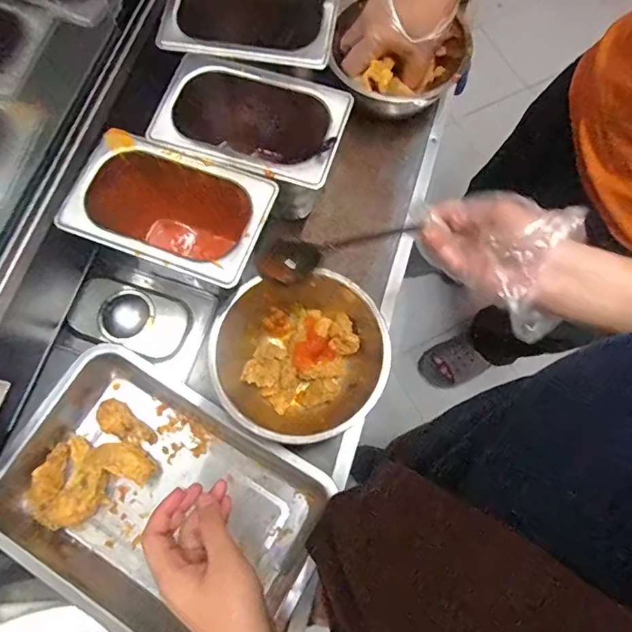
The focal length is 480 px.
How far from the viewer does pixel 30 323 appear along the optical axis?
0.54 meters

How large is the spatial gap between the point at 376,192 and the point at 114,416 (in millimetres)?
394

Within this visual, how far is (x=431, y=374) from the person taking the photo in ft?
4.31

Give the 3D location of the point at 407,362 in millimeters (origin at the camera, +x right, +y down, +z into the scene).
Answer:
(253, 129, 1332)

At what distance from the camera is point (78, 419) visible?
1.739 feet

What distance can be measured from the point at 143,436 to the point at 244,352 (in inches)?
5.37

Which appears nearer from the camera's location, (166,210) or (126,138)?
(126,138)

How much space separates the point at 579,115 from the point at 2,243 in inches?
26.34

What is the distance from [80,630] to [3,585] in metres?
0.09

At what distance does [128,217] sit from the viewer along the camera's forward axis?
21.49 inches

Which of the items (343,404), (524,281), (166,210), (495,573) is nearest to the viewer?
(495,573)

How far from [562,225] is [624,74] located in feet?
1.02

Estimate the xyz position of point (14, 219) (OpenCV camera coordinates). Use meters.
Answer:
(-0.283, -0.091, 0.452)

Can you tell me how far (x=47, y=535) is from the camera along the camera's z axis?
47.4 cm

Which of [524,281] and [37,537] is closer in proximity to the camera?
[524,281]

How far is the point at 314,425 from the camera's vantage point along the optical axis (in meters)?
0.50

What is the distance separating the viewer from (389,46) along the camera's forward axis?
0.55m

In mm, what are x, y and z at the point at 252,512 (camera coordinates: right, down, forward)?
(-64, 198, 487)

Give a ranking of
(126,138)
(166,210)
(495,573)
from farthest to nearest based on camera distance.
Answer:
(166,210)
(126,138)
(495,573)

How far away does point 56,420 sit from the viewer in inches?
20.33

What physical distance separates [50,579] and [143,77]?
1.642 feet

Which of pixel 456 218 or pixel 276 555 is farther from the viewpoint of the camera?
pixel 276 555

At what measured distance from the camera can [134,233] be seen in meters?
0.55
